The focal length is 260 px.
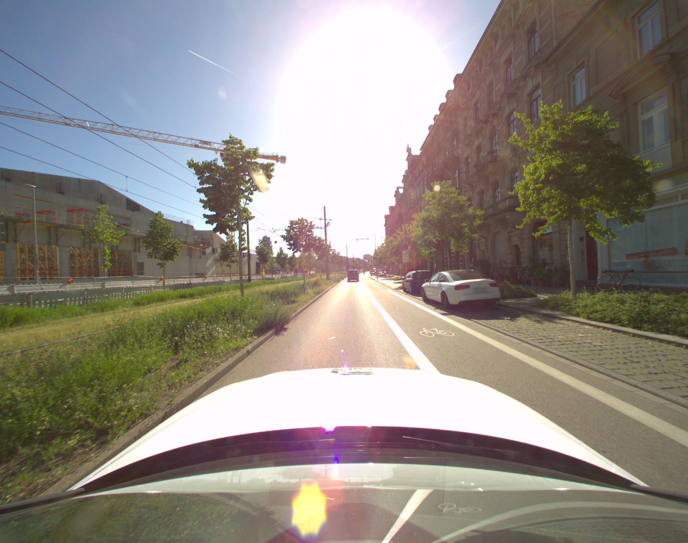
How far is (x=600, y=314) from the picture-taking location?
20.2 feet

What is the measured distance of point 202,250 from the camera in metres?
50.3

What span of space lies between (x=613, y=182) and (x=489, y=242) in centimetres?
1574

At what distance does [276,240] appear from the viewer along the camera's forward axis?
33229 mm

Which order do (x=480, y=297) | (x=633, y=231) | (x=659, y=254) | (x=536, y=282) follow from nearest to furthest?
1. (x=480, y=297)
2. (x=659, y=254)
3. (x=633, y=231)
4. (x=536, y=282)

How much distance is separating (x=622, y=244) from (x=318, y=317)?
13.2m

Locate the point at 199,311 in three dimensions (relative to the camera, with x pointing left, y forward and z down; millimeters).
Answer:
(3490, 6028, 967)

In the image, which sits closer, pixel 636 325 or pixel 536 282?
pixel 636 325

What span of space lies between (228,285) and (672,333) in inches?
1130

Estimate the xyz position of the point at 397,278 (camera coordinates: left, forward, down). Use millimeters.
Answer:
(-6639, 35045, 1173)

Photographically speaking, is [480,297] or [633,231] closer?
[480,297]

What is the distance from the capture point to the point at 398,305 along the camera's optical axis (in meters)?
11.2

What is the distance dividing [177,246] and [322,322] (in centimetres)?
1528

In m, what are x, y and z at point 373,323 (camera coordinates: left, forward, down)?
(-0.71, 7.44, 1.53)

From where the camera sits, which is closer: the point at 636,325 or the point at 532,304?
the point at 636,325

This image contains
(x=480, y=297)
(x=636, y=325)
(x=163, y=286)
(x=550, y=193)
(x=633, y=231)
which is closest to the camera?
(x=636, y=325)

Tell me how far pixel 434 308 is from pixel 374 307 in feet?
7.73

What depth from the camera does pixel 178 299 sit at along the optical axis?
16488 millimetres

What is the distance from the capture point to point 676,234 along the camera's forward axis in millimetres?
9173

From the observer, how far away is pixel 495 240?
20.8 m

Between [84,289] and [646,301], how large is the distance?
24.5 metres

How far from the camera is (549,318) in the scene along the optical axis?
23.1 feet

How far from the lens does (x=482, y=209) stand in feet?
65.3
